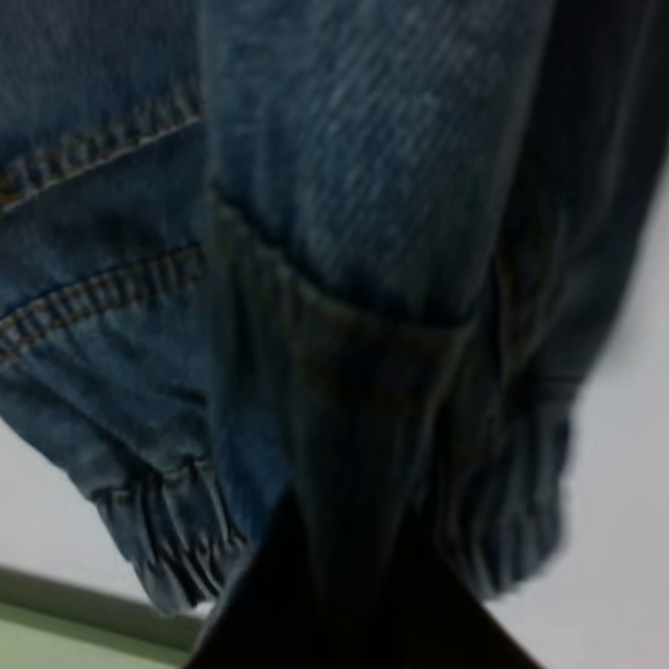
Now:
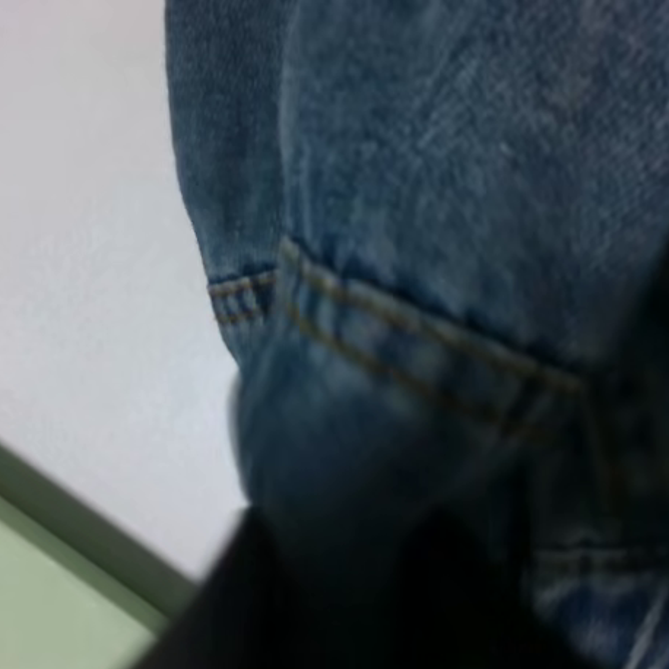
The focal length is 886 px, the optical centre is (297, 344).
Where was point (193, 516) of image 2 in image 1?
[32, 517]
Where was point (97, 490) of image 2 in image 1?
out of view
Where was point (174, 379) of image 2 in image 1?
out of view
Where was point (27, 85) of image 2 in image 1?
out of view
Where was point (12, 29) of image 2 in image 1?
out of view
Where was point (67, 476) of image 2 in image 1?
out of view
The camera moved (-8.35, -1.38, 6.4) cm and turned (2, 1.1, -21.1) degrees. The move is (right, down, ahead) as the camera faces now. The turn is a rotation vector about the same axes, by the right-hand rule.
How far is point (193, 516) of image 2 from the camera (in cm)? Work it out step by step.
In image 1: (32, 517)
Lens distortion: small
Without the rotation = (32, 517) rotated by (-2, -1.1, 21.1) degrees = (-39, 438)
Shift in x = -39 - 193 = -232 px
Pixels from centre = -39 - 297 = -336 px
Depth = (focal length · move right - pixels from centre · move ahead) / shift = (886 · (-8.35) - (-336) · 6.4) / (-232) = (-7398.1 - (-2150.4)) / (-232) = -5247.7 / (-232) = 22.6 cm
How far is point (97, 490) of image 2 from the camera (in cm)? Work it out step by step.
In image 1: out of view, so can't triangulate
Depth ≈ 23.9 cm
